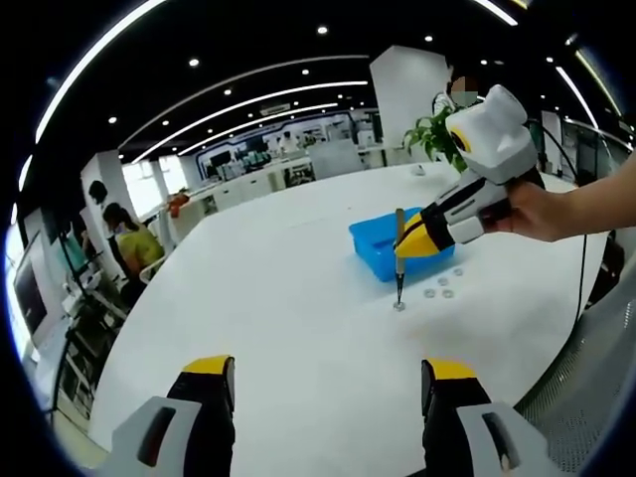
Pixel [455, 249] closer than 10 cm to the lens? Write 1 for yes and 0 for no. 0
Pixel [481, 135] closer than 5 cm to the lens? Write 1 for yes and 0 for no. 0
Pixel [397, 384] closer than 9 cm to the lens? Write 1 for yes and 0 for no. 0
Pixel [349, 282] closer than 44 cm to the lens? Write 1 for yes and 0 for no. 1
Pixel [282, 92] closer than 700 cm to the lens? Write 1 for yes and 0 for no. 1
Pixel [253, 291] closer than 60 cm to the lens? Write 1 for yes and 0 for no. 1
